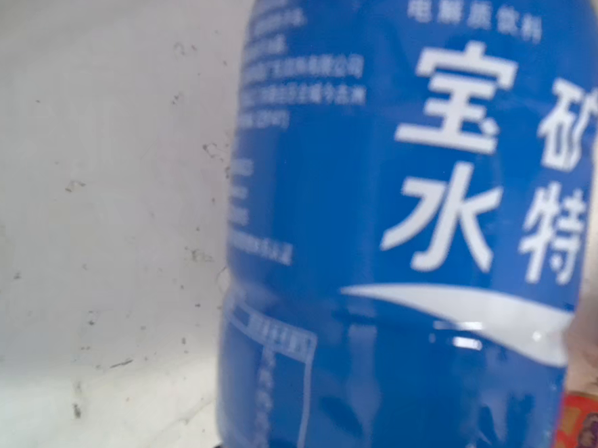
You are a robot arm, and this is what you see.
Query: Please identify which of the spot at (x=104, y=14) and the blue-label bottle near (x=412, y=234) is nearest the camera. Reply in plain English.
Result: Looks like the blue-label bottle near (x=412, y=234).
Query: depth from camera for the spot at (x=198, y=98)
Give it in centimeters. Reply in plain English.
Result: Estimated at 13.9 cm.
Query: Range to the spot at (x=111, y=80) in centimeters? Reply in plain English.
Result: The spot at (x=111, y=80) sits about 13.6 cm away.
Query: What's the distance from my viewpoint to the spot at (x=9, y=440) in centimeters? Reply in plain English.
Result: Looks like 14.0 cm.
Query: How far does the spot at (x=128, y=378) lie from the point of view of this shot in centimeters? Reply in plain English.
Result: Its depth is about 14.2 cm.
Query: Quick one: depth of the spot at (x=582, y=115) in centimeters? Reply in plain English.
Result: Its depth is about 5.9 cm.
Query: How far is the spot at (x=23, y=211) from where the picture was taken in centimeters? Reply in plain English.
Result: The depth is 13.6 cm.
